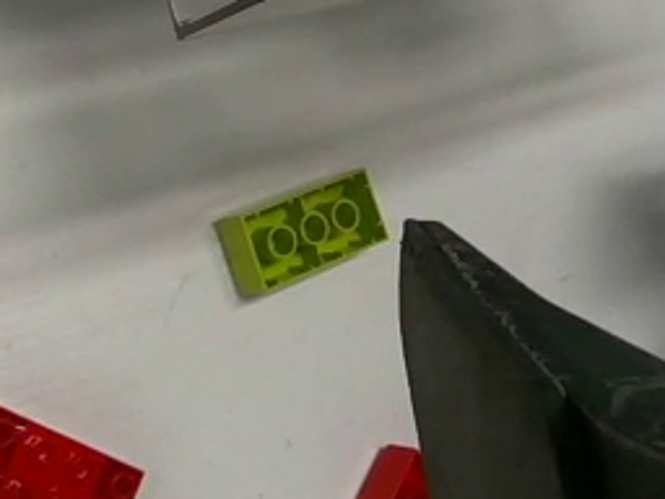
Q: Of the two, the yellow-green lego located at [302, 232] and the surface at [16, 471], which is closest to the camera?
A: the surface at [16, 471]
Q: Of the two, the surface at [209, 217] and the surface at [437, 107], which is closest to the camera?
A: the surface at [209, 217]
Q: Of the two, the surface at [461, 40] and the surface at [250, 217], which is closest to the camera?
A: the surface at [250, 217]
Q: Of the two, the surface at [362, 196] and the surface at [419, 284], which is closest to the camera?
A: the surface at [419, 284]
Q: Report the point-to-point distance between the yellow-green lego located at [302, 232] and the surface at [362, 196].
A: 4 cm
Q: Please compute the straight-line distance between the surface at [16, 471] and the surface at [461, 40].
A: 28 cm
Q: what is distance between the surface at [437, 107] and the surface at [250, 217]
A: 12 cm
